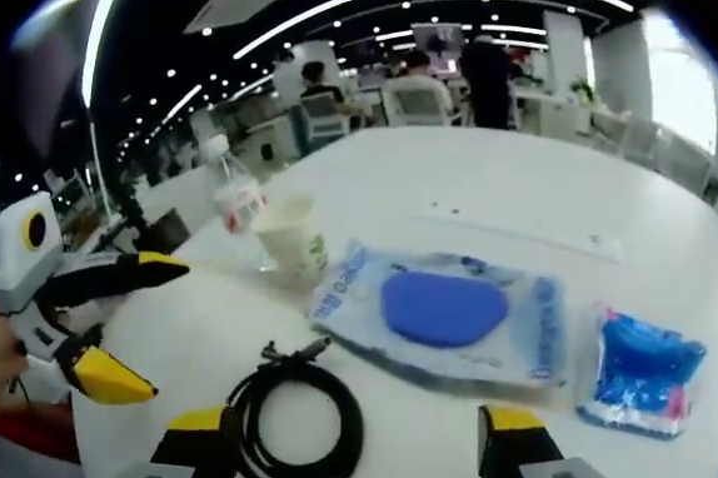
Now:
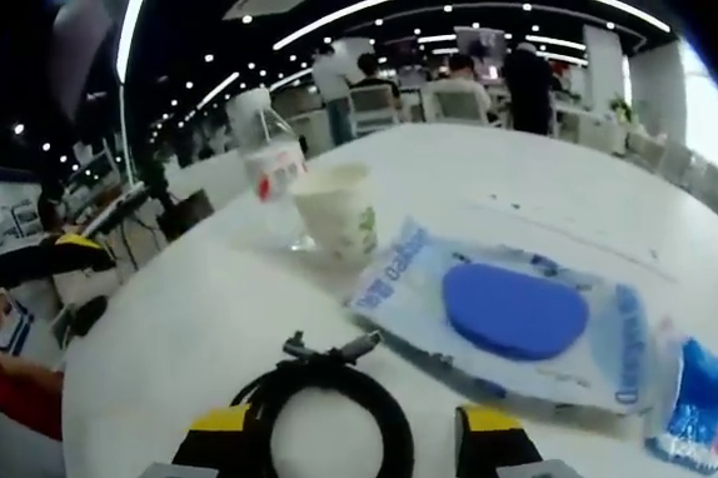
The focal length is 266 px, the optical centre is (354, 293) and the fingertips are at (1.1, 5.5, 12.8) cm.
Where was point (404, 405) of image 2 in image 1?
[353, 389]
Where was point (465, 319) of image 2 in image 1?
[398, 320]
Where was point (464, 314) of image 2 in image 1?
[398, 316]
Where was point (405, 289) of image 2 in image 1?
[351, 299]
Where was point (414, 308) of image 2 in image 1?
[358, 314]
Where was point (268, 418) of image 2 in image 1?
[254, 409]
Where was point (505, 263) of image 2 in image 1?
[438, 268]
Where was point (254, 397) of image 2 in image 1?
[243, 394]
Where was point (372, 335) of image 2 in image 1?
[324, 338]
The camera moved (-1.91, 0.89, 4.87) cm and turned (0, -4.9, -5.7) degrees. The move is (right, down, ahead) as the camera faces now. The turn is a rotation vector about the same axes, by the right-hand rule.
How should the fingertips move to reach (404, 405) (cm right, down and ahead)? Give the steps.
In image 1: (353, 389)
Lens distortion: too large to triangulate
Depth ≈ 13.5 cm
Right of the camera ≈ 2.7 cm
Down from the camera ≈ 6.1 cm
Offset = (right, down, depth) − fingertips = (2.7, 6.1, 13.5) − (1.1, 5.5, 12.8) = (1.6, 0.6, 0.7) cm
If I closed now, would that point be between the fingertips? maybe
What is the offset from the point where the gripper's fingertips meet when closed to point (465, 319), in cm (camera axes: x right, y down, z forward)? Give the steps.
In image 1: (398, 320)
Lens distortion: too large to triangulate
Depth ≈ 15.2 cm
Right of the camera ≈ 6.8 cm
Down from the camera ≈ 1.6 cm
Offset = (right, down, depth) − fingertips = (6.8, 1.6, 15.2) − (1.1, 5.5, 12.8) = (5.7, -3.9, 2.4) cm
If I closed now, would that point be between the fingertips? no
